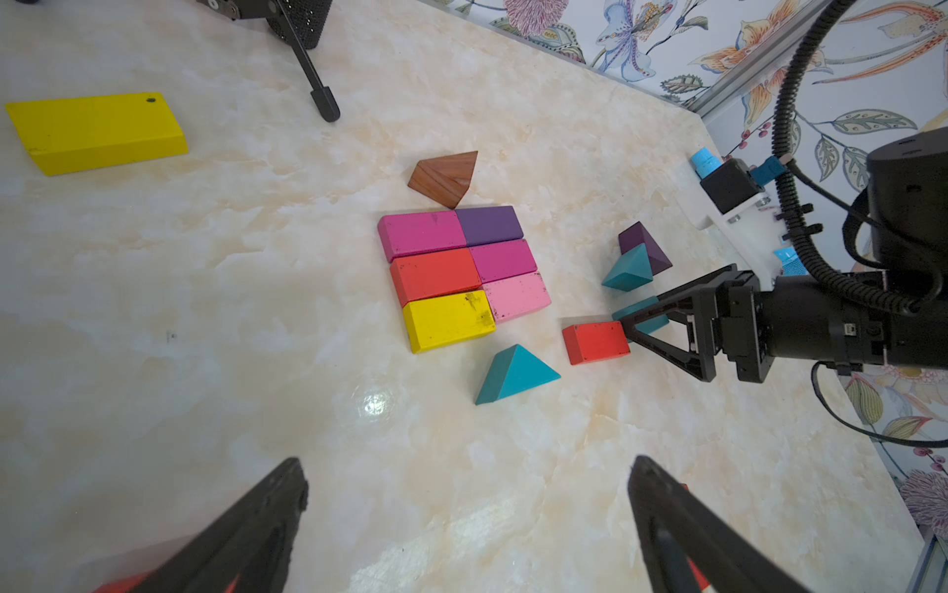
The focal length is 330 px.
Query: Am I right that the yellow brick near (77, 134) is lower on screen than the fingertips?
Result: No.
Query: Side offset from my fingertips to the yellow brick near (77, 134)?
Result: 195 millimetres to the left or so.
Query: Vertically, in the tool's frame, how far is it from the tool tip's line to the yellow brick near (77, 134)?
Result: Roughly 77 millimetres up.
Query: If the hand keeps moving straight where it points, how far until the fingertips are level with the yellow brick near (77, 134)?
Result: Looks like 118 millimetres.
